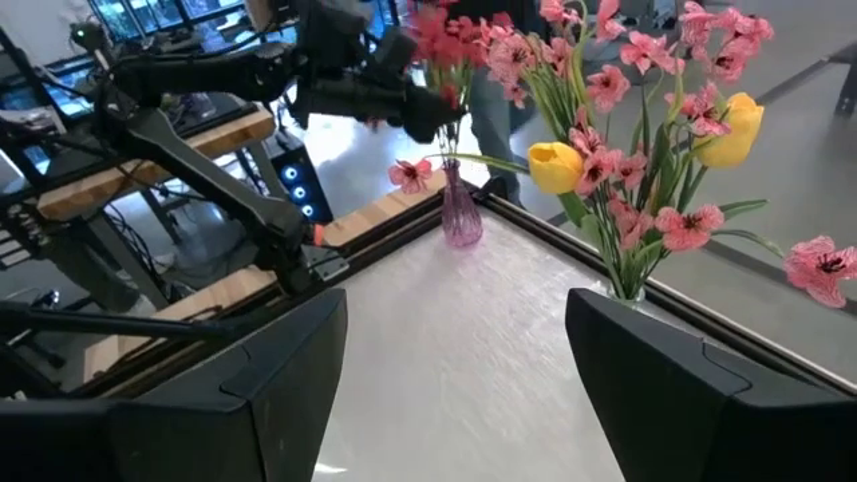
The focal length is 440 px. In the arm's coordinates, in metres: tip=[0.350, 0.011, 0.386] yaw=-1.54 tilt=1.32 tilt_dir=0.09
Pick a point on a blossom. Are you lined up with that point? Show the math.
Blossom: pixel (820, 265)
Where the gripper would land if lowered straight down: below the image
Offset right in the image ~ 0.171 m
Offset up in the image ~ 0.092 m
Image right, in the arm's axes = (cos(yaw), sin(yaw)) = (cos(-1.54), sin(-1.54)) = (0.031, -1.000)
Image up, in the arm's axes = (-sin(yaw), cos(yaw)) = (1.000, 0.031)
Move = offset right * image right + offset up * image up = 0.171 * (0.031, -1.000) + 0.092 * (1.000, 0.031) = (0.097, -0.168) m
Target = tip + move = (0.350, 0.011) + (0.097, -0.168) = (0.447, -0.157) m
Distance to move = sqrt(0.097**2 + (-0.168)**2) = 0.194 m
Lined up (within 0.02 m)? 0.194 >= 0.02, so no
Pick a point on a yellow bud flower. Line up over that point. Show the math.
Yellow bud flower: pixel (555, 158)
Where the gripper would land if lowered straight down: below the image
Offset right in the image ~ 0.060 m
Offset up in the image ~ 0.178 m
Image right, in the arm's axes = (cos(yaw), sin(yaw)) = (cos(-1.54), sin(-1.54)) = (0.031, -1.000)
Image up, in the arm's axes = (-sin(yaw), cos(yaw)) = (1.000, 0.031)
Move = offset right * image right + offset up * image up = 0.060 * (0.031, -1.000) + 0.178 * (1.000, 0.031) = (0.180, -0.054) m
Target = tip + move = (0.350, 0.011) + (0.180, -0.054) = (0.530, -0.043) m
Distance to move = sqrt(0.180**2 + (-0.054)**2) = 0.188 m
Lined up to begin with (within 0.02 m)? 0.188 >= 0.02, so no
